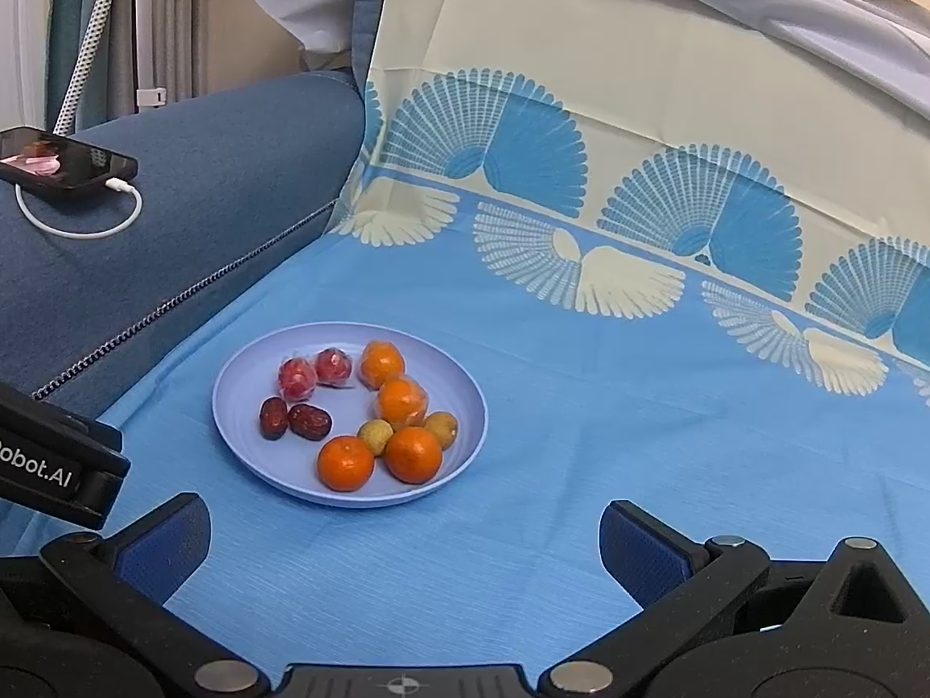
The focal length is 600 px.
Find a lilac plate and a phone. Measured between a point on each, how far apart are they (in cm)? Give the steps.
Lilac plate: at (287, 461), depth ≈ 40.3 cm
Phone: at (55, 167), depth ≈ 37.3 cm
Gap across the image ≈ 27.5 cm
Depth gap = 40.3 - 37.3 = 3.0 cm
Straight-line distance = √(gap across the image² + depth gap²) = √(27.5² + 3.0²) = 27.7 cm
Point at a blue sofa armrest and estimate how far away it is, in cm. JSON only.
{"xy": [242, 175], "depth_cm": 53.9}
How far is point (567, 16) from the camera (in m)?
0.648
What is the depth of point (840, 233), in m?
0.615
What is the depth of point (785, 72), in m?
0.576
